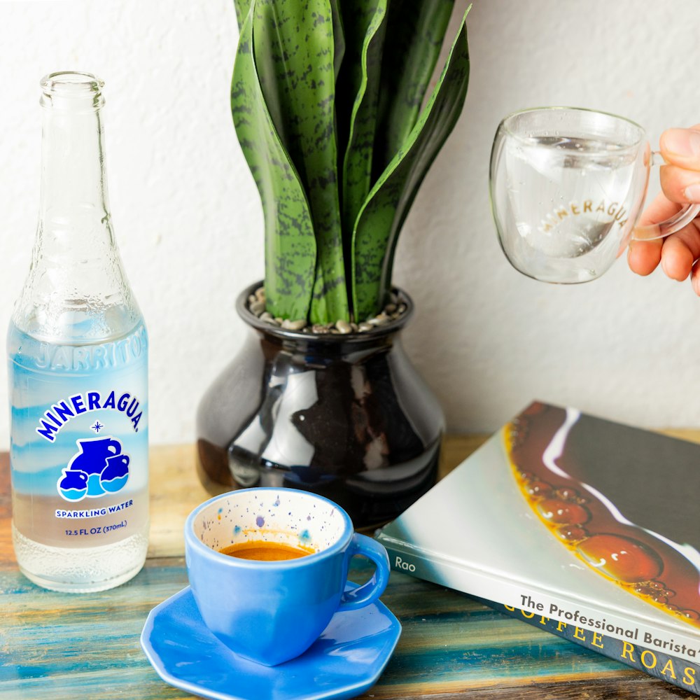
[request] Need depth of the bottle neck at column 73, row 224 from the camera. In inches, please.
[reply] 25.5 in.
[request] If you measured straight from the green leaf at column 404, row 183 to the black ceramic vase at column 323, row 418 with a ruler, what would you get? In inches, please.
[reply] 5.1 in.
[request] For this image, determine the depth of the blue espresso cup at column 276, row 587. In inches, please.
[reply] 23.0 in.
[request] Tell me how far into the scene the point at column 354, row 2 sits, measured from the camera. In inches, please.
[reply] 27.0 in.
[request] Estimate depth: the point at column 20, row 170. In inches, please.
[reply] 29.7 in.
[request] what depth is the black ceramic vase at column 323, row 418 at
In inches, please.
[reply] 27.7 in.
